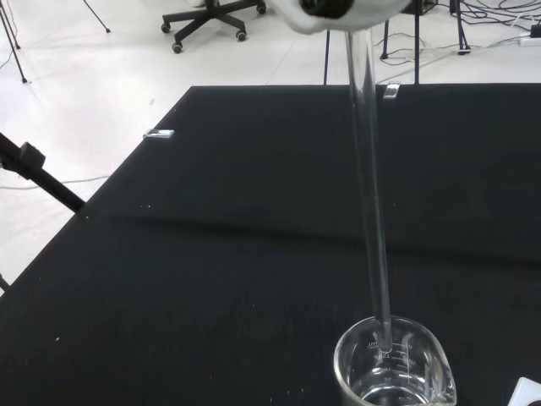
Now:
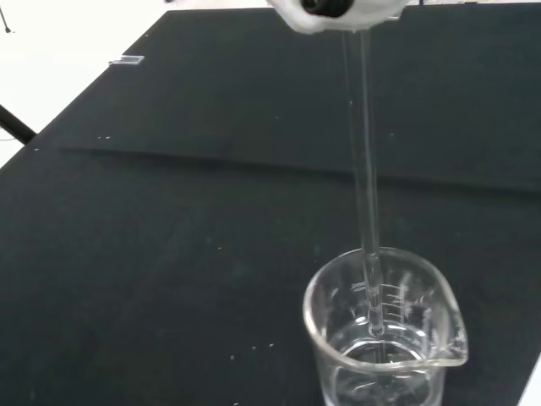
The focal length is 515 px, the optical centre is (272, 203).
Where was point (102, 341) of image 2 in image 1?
[161, 388]
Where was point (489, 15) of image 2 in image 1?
[474, 93]
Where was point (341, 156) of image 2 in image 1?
[351, 223]
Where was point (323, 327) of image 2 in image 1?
[347, 377]
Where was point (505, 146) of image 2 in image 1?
[489, 215]
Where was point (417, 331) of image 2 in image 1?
[420, 379]
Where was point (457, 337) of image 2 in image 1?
[449, 386]
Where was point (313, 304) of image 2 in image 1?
[339, 359]
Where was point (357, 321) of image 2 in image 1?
[373, 371]
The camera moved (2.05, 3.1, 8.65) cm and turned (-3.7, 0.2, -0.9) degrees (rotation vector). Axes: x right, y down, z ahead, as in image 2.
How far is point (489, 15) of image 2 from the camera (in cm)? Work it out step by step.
Same point in image 1: (474, 93)
Lens distortion: small
With the camera's turn undone = (474, 93) rotated by (3.7, -0.2, 0.9) degrees = (477, 61)
Disparity in y = 61 - 15 = 46 px
Pixels from centre = 61 - 203 = -142 px
Depth = (focal length * move down - pixels from centre * move ahead) / disparity = (515 * 3.1 - (-142) * 8.65) / 46 = (1596.5 - (-1228.3)) / 46 = 2824.8 / 46 = 61.4 cm
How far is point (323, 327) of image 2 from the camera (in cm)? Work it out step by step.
Same point in image 1: (347, 377)
Lens distortion: small
With the camera's turn undone = (347, 377) rotated by (3.7, -0.2, 0.9) degrees = (341, 342)
Disparity in x = 341 - 323 = 18 px
Pixels from centre = 341 - 272 = 69 px
Depth = (focal length * move right - pixels from centre * move ahead) / disparity = (515 * 2.05 - 69 * 8.65) / 18 = (1055.75 - 596.85) / 18 = 458.9 / 18 = 25.5 cm
